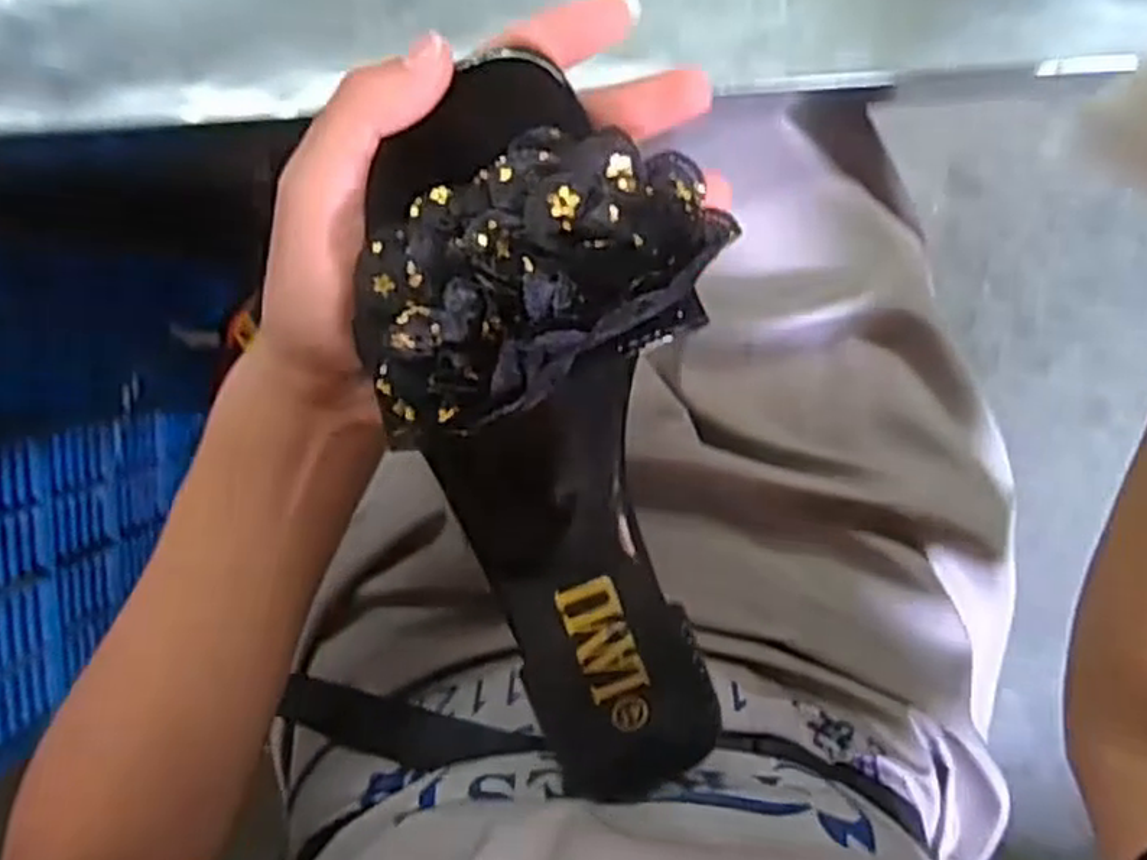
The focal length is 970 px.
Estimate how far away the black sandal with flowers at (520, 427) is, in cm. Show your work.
Edge pixels: (581, 100), (562, 777)
True size ≈ 22.4 cm
Size in pixels = sqrt((581 - 562)^2 + (777 - 100)^2) = 677 px
Depth = focal length * true size / size in pixels = 970 * 22.4 / 677 = 32.1 cm
